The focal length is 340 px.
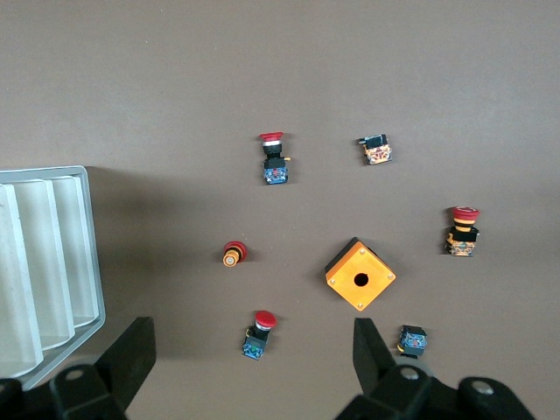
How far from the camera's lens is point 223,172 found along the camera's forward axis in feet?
1.80

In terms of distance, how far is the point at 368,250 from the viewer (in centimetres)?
50.6

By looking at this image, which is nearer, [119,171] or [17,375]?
[17,375]

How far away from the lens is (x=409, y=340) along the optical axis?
1.844ft

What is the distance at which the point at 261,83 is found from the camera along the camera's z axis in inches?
20.51

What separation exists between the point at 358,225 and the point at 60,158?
505 mm

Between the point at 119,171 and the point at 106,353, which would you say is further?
the point at 119,171

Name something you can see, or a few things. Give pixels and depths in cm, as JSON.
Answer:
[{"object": "red-capped push button", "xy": [260, 336], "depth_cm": 57.5}]

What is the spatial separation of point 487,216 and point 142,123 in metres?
0.57

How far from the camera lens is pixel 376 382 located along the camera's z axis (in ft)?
0.38

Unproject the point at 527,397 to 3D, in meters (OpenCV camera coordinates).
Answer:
(0.433, 0.325, 0.596)

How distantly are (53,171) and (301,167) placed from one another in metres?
0.36

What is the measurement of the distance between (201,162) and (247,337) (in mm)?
303

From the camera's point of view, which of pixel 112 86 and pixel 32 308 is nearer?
pixel 32 308

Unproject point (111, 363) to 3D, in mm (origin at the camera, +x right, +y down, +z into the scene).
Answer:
(-58, 51, 114)

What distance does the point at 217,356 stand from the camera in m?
0.61

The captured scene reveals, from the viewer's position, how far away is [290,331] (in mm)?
596

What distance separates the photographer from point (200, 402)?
0.63 m
